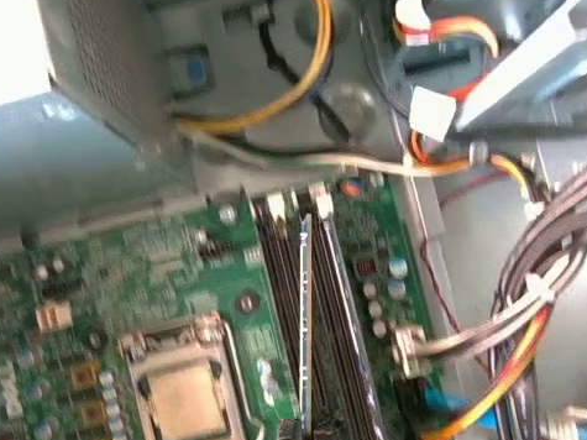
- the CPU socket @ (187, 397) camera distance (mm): 222
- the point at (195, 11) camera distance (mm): 256
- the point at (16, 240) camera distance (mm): 242
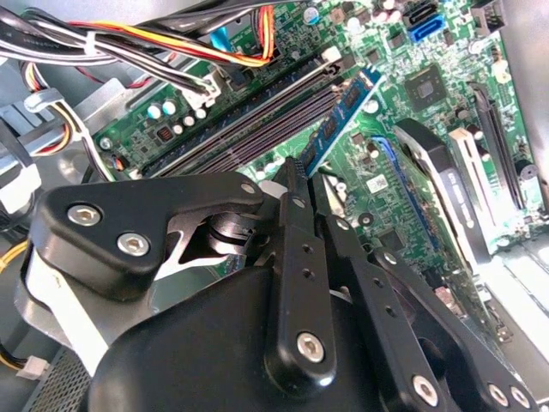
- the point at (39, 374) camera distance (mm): 216
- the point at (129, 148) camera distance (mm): 225
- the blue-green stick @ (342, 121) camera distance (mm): 150
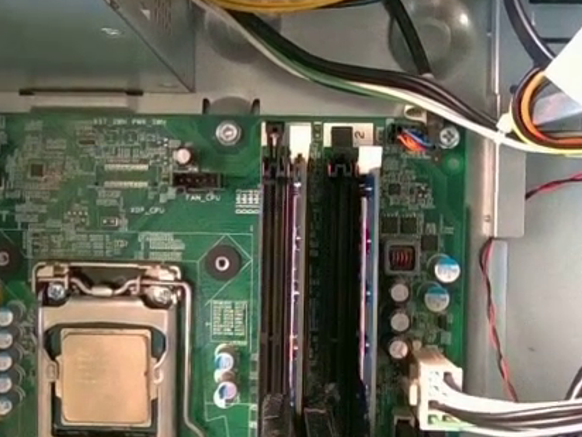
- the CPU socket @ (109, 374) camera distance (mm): 183
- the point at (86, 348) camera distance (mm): 182
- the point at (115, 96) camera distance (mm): 191
